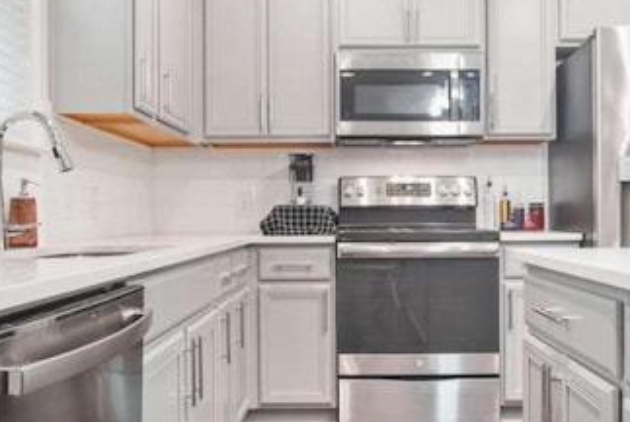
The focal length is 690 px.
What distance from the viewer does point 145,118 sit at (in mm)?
2777

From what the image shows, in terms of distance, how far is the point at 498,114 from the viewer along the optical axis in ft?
11.8

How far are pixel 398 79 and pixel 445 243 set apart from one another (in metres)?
0.89

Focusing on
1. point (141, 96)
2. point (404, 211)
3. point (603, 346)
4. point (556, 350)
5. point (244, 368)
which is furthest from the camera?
point (404, 211)

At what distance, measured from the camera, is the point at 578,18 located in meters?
3.59

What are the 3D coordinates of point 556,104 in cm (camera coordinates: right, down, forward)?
(129, -57, 360)

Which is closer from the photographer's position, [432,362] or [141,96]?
[141,96]

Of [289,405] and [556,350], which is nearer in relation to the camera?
[556,350]

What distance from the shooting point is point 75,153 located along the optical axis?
9.35 feet

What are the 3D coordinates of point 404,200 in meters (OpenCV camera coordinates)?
(0.50, -0.06, 3.75)

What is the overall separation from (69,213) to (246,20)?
150cm

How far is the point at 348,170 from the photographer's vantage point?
3.89 m

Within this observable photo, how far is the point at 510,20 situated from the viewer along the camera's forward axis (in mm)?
3611

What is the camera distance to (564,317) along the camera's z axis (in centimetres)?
154

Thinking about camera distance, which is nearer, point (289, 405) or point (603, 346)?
point (603, 346)

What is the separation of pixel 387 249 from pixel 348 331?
0.44m

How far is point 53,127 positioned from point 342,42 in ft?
6.20

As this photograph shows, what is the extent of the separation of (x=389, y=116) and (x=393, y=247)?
0.71 meters

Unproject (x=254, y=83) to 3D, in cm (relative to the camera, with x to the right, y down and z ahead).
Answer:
(-31, -67, 366)

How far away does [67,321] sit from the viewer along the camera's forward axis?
1162mm

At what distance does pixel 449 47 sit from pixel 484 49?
7.6 inches

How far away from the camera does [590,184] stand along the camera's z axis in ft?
10.4

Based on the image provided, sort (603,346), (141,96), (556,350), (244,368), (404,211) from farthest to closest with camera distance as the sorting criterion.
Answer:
1. (404,211)
2. (244,368)
3. (141,96)
4. (556,350)
5. (603,346)
